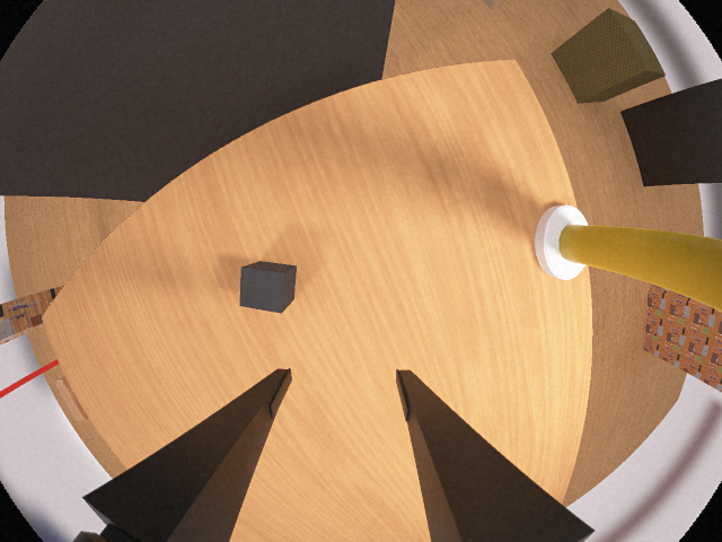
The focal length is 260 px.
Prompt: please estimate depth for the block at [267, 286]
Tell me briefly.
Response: The camera is 8.4 inches from the block at [267, 286].

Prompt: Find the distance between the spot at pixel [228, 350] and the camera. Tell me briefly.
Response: Looks like 10.7 inches.

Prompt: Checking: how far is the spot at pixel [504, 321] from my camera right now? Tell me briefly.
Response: 10.6 inches, roughly.

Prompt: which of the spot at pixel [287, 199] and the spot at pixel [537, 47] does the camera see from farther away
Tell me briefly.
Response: The spot at pixel [537, 47] is further away.

